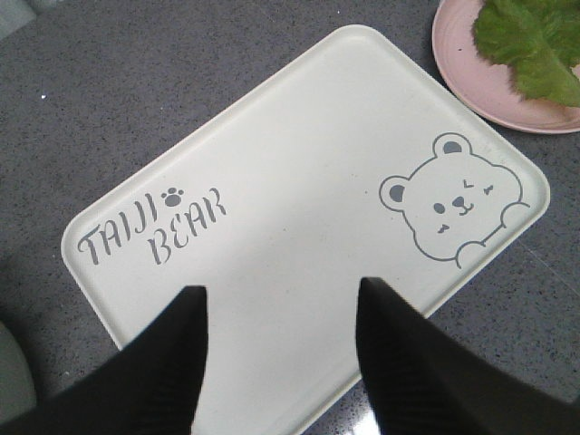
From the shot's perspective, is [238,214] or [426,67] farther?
[426,67]

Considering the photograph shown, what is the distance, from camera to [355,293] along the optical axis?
0.380 meters

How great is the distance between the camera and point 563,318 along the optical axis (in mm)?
366

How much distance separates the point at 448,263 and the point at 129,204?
0.959 ft

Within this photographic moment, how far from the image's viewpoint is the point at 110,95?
478mm

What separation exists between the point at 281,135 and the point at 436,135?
0.148 m

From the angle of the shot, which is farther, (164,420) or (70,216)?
(70,216)

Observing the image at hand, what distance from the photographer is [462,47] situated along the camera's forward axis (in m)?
0.459

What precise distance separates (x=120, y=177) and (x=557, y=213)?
15.90 inches

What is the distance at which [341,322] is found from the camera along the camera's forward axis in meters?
0.372

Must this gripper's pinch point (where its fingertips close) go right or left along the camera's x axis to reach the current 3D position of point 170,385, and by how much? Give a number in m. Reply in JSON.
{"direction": "left", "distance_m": 0.020}

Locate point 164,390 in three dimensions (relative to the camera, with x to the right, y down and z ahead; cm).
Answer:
(-2.0, 3.3, 7.9)

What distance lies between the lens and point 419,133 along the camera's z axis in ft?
1.413

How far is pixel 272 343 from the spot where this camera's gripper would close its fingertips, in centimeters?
26.5

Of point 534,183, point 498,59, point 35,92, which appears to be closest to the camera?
point 534,183

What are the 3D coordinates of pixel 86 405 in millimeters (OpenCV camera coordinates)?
(-28, 30, 65)

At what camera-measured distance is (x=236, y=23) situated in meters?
0.502

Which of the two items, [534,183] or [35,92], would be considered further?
[35,92]

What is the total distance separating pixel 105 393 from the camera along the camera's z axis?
6.9 centimetres

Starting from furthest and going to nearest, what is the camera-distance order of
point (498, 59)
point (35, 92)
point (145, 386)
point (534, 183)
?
point (35, 92) → point (498, 59) → point (534, 183) → point (145, 386)

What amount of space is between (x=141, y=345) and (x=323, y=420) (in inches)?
12.15

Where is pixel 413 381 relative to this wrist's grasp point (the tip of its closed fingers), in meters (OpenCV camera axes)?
(0.023, 0.002, -0.041)

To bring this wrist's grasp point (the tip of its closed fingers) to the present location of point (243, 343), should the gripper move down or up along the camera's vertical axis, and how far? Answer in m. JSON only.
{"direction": "down", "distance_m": 0.090}

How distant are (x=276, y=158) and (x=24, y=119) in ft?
0.897

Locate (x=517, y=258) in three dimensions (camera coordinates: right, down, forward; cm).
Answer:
(20.3, 5.1, 38.5)

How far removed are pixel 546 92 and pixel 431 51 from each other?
11.6cm

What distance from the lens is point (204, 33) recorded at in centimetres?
50.0
